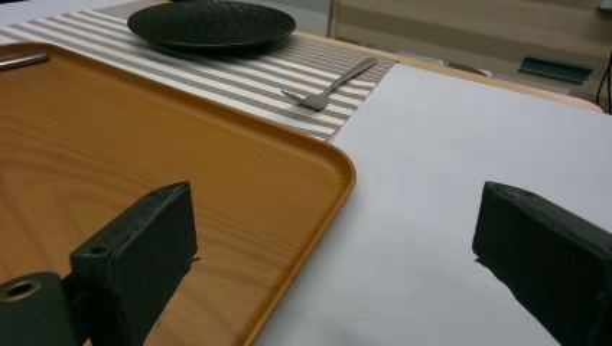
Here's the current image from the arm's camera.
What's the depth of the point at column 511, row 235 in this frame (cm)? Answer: About 8.2 cm from the camera.
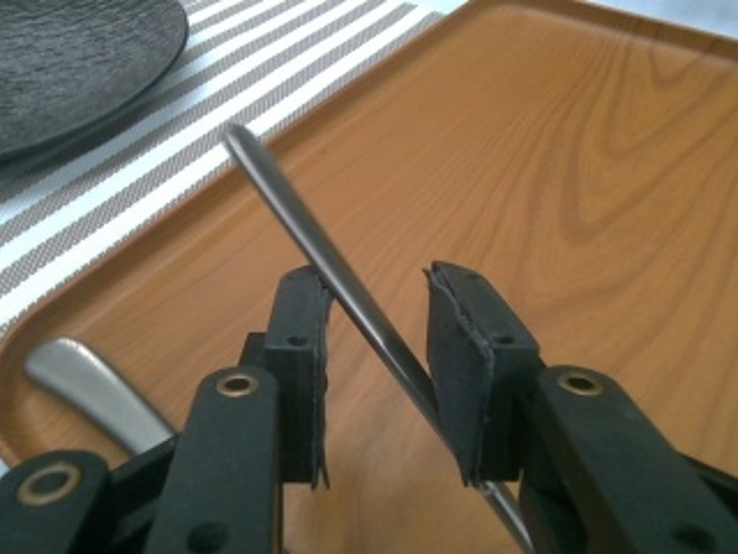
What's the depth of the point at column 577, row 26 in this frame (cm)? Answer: About 32.8 cm from the camera.
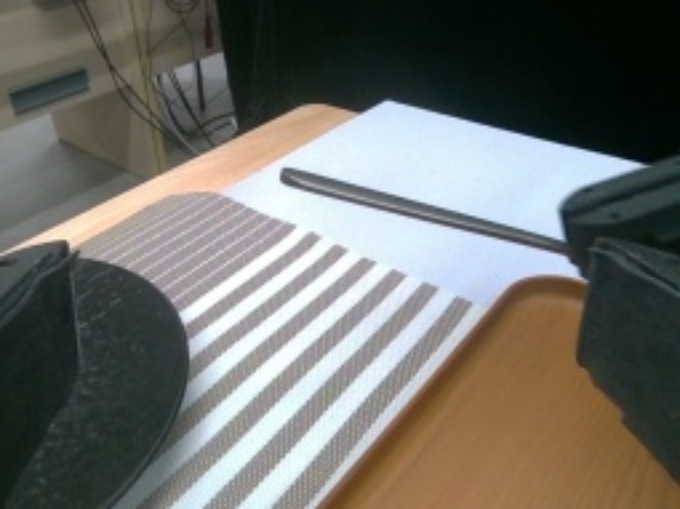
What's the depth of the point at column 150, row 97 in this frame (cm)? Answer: About 157.0 cm from the camera.
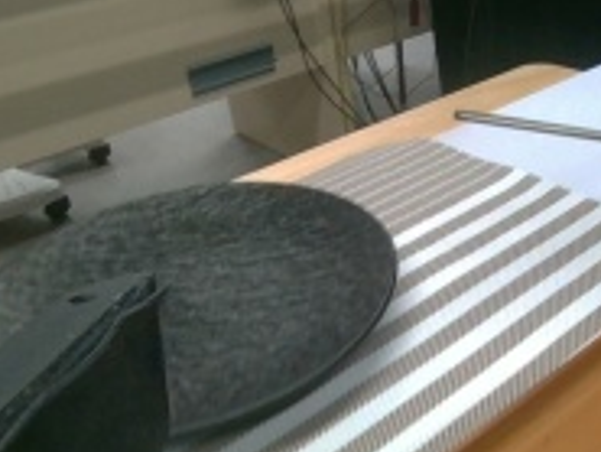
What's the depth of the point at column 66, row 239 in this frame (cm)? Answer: About 41.0 cm from the camera.
